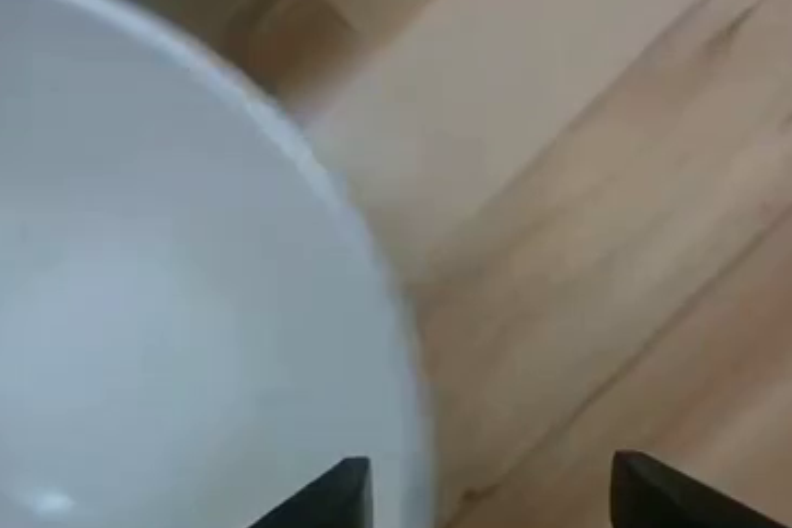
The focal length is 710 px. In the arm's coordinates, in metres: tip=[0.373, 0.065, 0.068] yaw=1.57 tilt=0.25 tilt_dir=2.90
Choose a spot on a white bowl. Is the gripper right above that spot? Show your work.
White bowl: pixel (64, 348)
Spot straight below the gripper: (447, 406)
Gap right in the image ≈ -0.094 m
Gap up in the image ≈ 0.016 m
Image right, in the arm's axes = (cos(yaw), sin(yaw)) = (cos(1.57), sin(1.57)) = (0.001, 1.000)
Image up, in the arm's axes = (-sin(yaw), cos(yaw)) = (-1.000, 0.001)
Move = gap right × image right + gap up × image up = -0.094 × (0.001, 1.000) + 0.016 × (-1.000, 0.001) = (-0.016, -0.094) m
New position = tip + move = (0.373, 0.065) + (-0.016, -0.094) = (0.357, -0.029) m
Distance to move = √((-0.016)² + (-0.094)²) = 0.095 m
Lined up (within 0.02 m)? 0.095 ≥ 0.02, so no
